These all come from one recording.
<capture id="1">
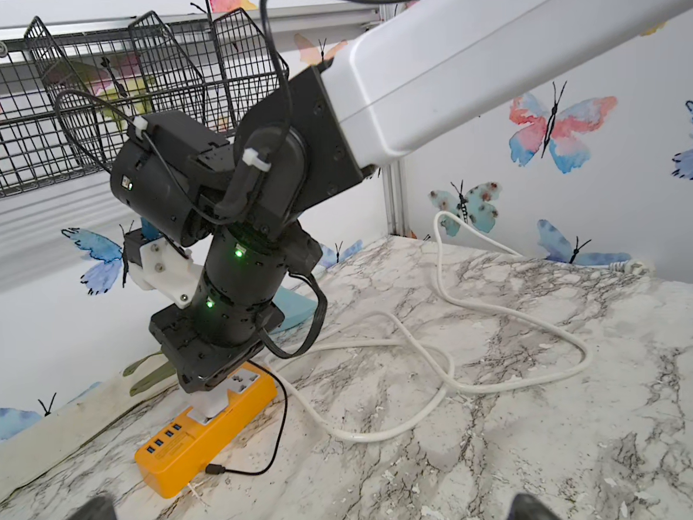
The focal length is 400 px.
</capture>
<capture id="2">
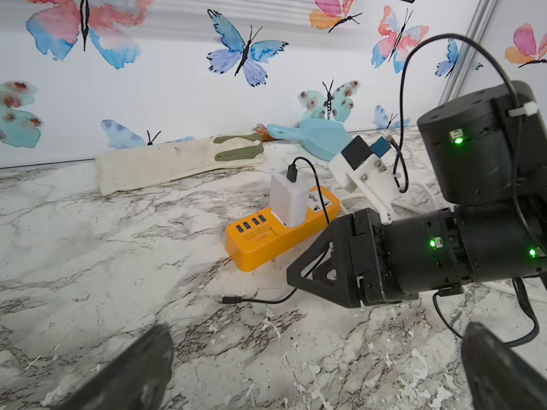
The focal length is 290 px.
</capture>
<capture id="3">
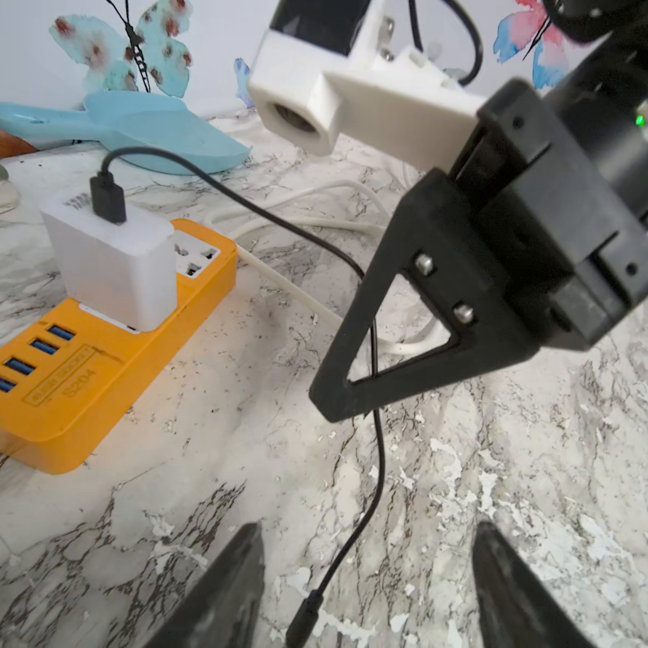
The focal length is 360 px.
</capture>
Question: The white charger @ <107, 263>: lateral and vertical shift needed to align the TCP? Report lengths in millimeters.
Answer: left by 119, then up by 37

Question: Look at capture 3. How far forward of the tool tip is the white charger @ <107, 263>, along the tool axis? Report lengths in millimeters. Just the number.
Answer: 103

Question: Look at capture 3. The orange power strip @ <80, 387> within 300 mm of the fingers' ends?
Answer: yes

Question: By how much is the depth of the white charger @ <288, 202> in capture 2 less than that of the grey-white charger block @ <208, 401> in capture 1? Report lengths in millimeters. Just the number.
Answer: 66

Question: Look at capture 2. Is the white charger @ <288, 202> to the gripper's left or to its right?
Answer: left

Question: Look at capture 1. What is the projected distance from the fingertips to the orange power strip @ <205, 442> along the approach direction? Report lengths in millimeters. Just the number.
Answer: 220

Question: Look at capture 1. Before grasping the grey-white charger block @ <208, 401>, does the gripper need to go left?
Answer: yes

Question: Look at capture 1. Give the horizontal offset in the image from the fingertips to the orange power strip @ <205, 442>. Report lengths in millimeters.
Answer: left by 96

